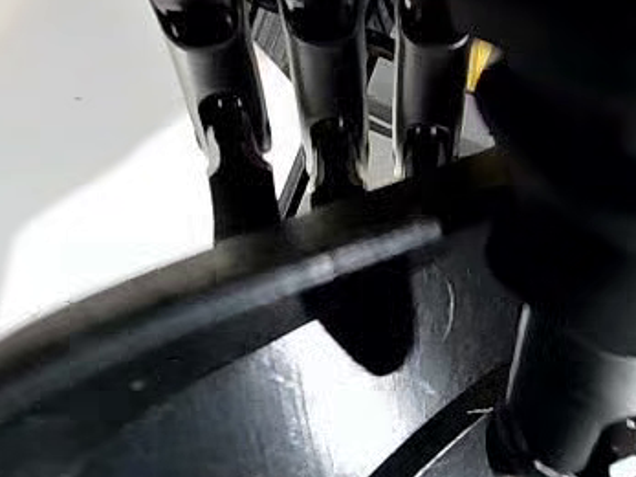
> The spot at pixel (594,413) and the spot at pixel (470,340): which is further from the camera?
the spot at pixel (470,340)
> The spot at pixel (178,410) and the spot at pixel (72,309): which is further from the camera?
the spot at pixel (178,410)
> The spot at pixel (200,99) is how far from the camera?
125 millimeters
> Is the spot at pixel (228,142) less than 50 millimeters away from where the picture was taken? Return a boolean.
false
> Distance from the spot at pixel (72,309) to the spot at pixel (349,2)?
85 millimeters
> Range to the spot at pixel (349,2)?
126 millimeters
